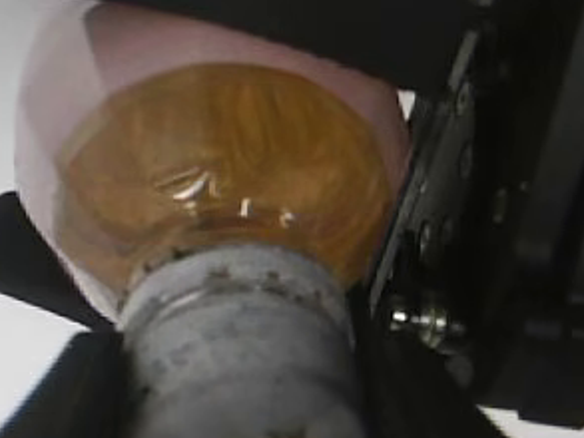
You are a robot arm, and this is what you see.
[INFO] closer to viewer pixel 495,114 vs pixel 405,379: pixel 405,379
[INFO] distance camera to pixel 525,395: 5.7 inches
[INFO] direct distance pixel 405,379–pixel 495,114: 2.3 inches
